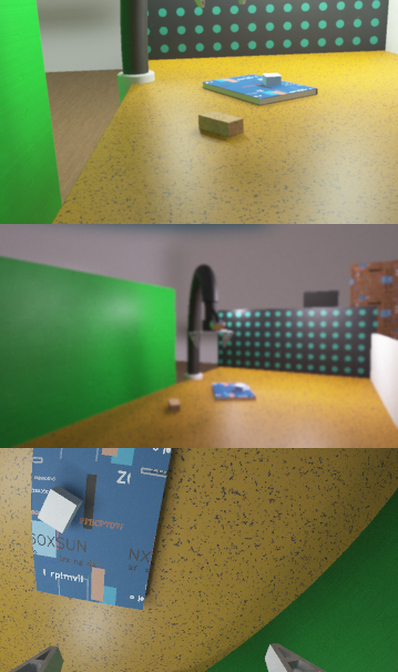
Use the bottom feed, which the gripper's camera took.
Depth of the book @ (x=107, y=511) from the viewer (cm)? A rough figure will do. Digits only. 24
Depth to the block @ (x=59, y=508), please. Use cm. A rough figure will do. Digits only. 21
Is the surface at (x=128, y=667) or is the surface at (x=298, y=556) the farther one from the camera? surface at (x=128, y=667)
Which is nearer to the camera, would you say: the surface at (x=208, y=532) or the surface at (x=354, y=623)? surface at (x=208, y=532)
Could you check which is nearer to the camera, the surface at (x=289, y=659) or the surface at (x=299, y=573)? surface at (x=289, y=659)
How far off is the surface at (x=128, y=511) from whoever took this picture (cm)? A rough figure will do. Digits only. 24
